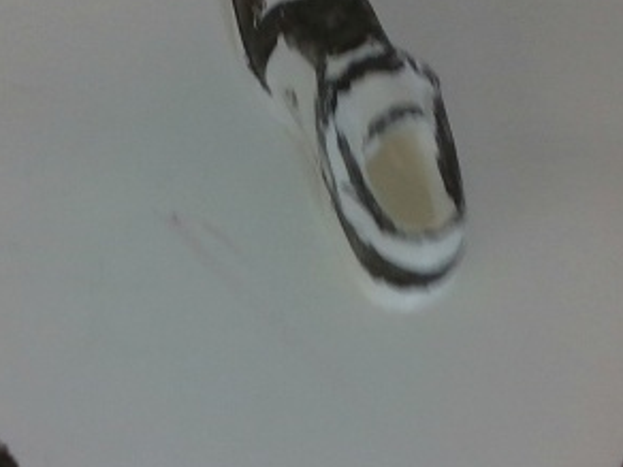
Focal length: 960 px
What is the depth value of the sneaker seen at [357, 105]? 13.3 in
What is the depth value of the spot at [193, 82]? 16.1 in
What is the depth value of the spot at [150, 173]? 15.6 in
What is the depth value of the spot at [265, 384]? 14.9 in
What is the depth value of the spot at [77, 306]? 14.9 in
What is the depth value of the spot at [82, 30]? 16.1 in
